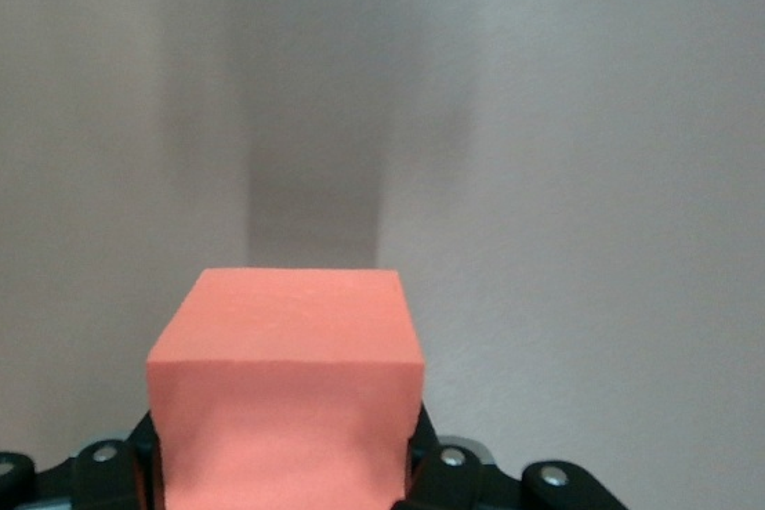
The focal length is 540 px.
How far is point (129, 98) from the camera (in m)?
0.271
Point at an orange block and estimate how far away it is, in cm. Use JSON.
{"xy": [287, 372], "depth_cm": 11.7}
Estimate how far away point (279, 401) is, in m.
0.118
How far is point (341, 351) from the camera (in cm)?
12.1
